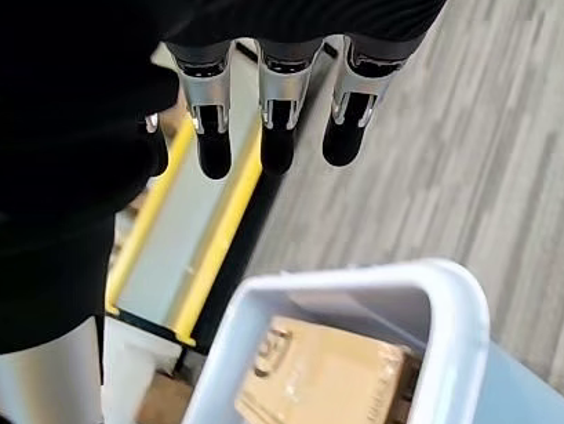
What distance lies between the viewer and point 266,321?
511 millimetres

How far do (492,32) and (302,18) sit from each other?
3.470ft

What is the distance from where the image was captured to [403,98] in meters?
1.148

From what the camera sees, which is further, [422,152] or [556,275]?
[422,152]

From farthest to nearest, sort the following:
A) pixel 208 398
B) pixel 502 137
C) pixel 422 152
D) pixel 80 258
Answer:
pixel 422 152
pixel 502 137
pixel 208 398
pixel 80 258

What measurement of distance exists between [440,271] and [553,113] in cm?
64.8

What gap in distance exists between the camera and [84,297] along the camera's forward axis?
7.2cm

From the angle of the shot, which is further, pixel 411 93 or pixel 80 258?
pixel 411 93

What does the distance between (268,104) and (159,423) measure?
1534 mm

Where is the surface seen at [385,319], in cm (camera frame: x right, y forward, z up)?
(8.2, 34.6, -8.6)

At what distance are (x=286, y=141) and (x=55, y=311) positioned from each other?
5.21 inches

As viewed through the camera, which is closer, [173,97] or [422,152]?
[173,97]

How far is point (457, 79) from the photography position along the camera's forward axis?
3.312 feet

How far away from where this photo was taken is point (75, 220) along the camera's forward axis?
61 mm

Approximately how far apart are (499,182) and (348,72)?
743 millimetres

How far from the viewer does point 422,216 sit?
2.985ft

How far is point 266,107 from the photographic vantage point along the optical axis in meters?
0.168

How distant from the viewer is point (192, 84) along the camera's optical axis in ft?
0.492

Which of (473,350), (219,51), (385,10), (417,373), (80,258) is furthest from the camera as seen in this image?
(417,373)

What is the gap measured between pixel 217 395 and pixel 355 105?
1.396 feet

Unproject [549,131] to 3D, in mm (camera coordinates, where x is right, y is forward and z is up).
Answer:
(438, 755, 129)

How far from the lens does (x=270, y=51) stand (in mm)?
135

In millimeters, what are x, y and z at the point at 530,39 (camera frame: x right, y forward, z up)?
(475, 891, 329)
